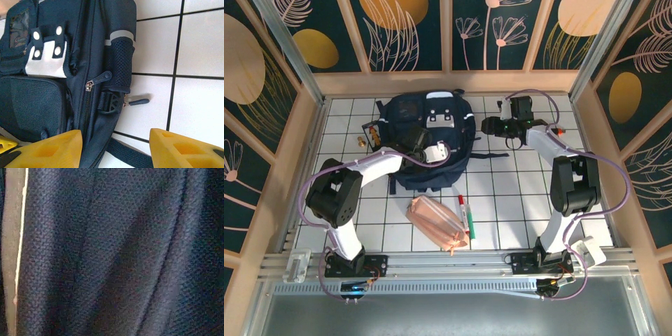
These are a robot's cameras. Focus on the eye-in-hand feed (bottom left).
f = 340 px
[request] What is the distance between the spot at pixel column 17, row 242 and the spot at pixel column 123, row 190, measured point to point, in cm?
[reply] 2.7
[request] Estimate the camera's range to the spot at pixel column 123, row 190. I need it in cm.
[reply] 8.0
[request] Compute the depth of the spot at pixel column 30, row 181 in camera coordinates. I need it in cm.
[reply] 7.5
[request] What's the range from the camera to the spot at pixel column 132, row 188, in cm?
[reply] 7.9
